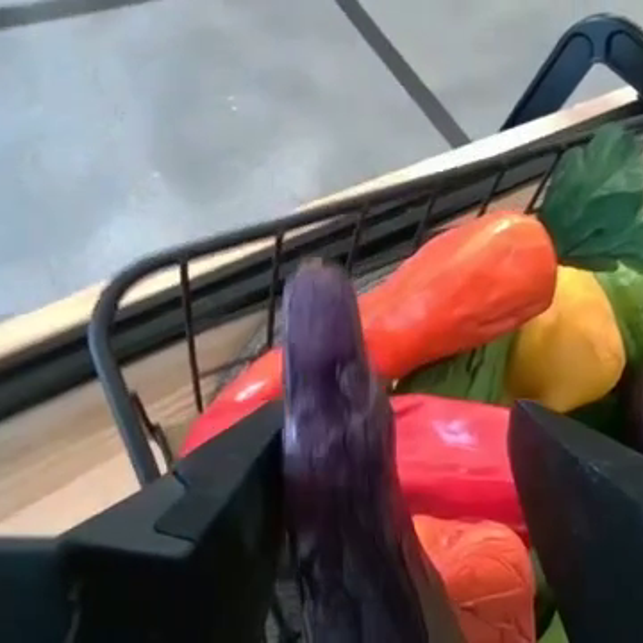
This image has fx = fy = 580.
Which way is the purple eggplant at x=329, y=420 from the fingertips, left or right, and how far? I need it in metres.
left: 0.015
